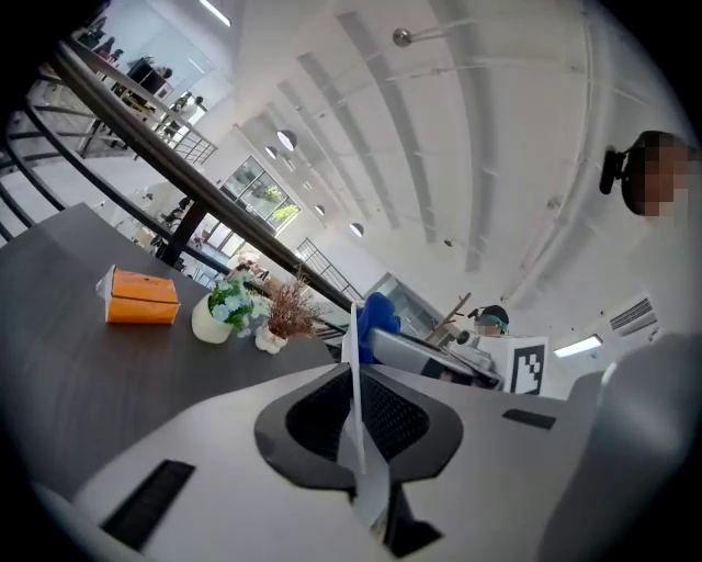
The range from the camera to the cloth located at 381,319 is 0.5 feet.
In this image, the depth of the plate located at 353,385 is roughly 0.3 feet.
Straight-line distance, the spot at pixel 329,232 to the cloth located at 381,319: 21.9 feet.
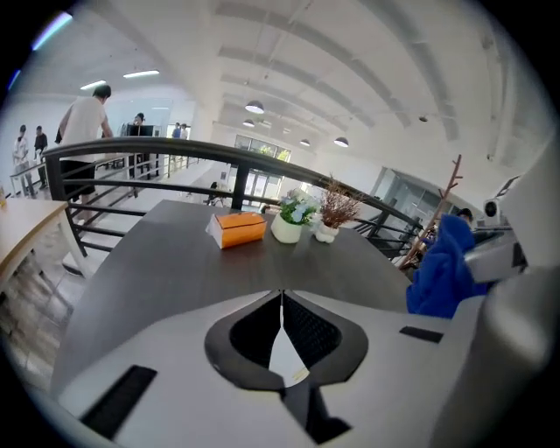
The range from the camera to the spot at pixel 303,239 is 1.8 feet.
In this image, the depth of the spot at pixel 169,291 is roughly 0.7 feet.
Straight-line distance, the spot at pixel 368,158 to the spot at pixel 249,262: 18.8 feet.
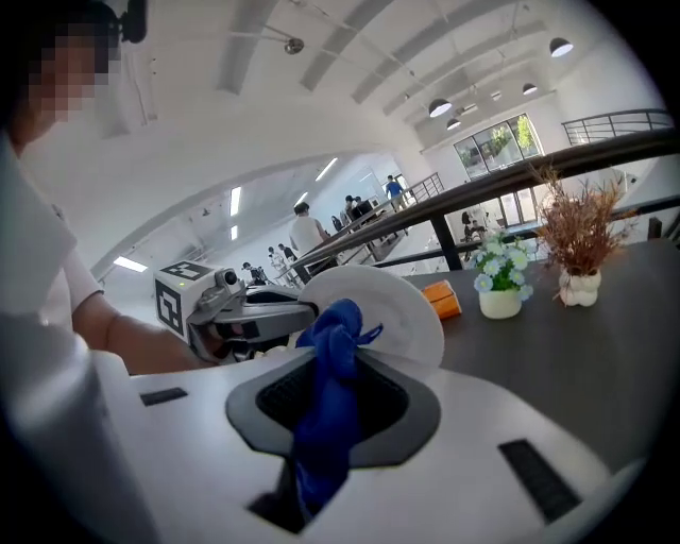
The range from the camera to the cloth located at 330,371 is 0.3 feet.
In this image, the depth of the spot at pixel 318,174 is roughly 15.5 feet.
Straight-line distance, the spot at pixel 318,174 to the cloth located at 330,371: 18.5 feet.
